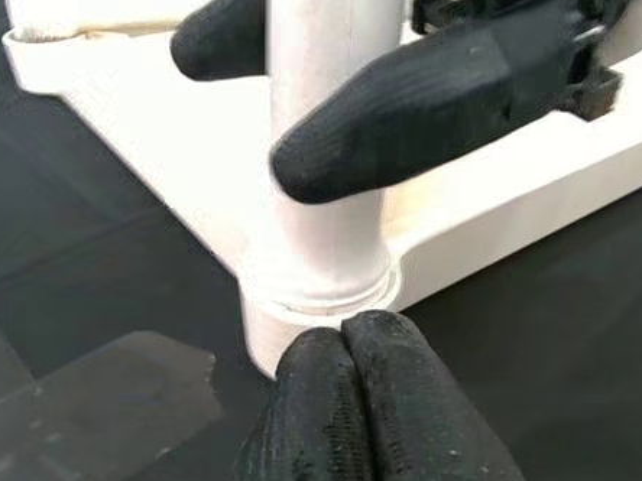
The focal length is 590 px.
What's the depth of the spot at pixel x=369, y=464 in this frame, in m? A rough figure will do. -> 0.06 m
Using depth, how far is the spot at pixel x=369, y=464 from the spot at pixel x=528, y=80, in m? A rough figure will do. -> 0.08 m
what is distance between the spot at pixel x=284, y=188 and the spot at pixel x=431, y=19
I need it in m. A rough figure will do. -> 0.08 m
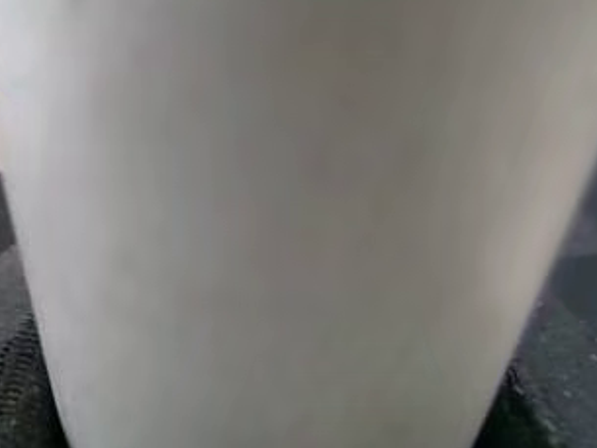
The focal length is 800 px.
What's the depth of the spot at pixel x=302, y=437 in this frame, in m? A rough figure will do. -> 0.06 m
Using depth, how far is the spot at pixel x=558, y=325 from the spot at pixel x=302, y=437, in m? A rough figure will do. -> 0.03 m
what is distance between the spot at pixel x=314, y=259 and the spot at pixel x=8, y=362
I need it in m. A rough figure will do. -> 0.03 m
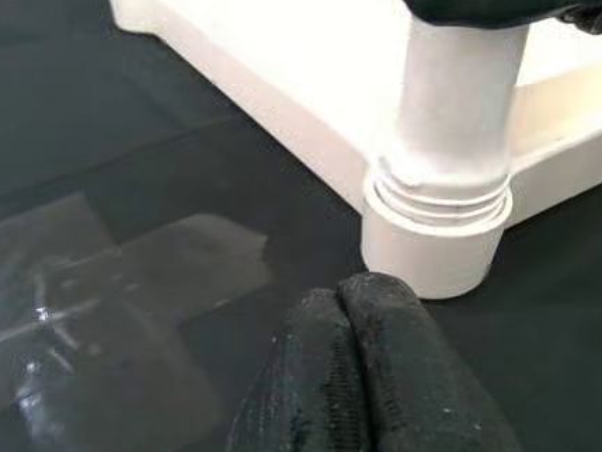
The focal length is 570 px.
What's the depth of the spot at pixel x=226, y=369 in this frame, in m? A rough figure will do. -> 0.17 m
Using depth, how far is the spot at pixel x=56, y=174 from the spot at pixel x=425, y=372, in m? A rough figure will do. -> 0.23 m
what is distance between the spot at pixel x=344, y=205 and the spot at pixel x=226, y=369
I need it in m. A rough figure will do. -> 0.09 m
